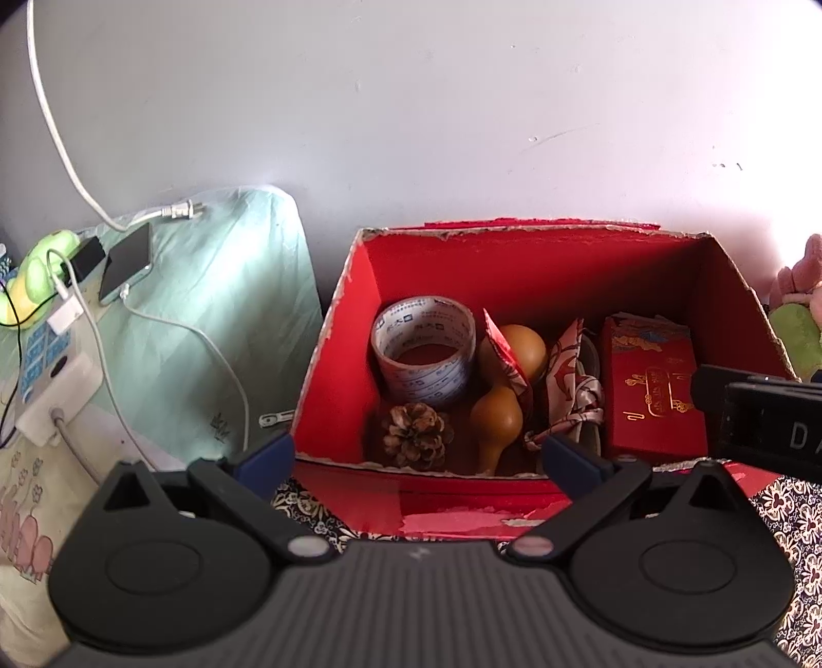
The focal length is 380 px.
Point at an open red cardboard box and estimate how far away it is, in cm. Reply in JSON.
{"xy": [513, 267], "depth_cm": 29.8}
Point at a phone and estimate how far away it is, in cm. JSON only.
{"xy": [129, 262], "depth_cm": 33.2}
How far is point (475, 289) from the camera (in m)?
0.319
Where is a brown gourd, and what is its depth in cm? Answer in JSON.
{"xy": [498, 416], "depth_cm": 26.9}
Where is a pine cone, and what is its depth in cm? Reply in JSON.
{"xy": [416, 434], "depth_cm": 26.9}
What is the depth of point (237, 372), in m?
0.340
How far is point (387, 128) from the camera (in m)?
0.347
